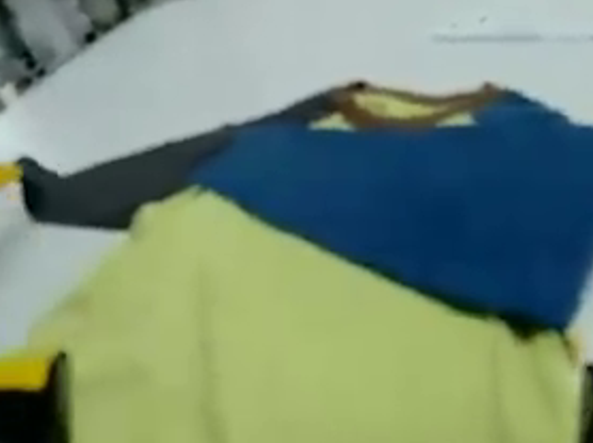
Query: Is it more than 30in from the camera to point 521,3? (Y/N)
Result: N
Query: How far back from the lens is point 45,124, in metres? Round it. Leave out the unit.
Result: 0.82
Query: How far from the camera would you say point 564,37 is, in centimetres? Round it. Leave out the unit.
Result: 34
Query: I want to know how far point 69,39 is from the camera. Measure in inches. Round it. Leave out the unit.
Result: 195
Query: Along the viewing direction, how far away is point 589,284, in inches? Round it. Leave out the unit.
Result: 7
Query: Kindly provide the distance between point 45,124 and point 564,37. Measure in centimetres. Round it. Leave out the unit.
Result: 92
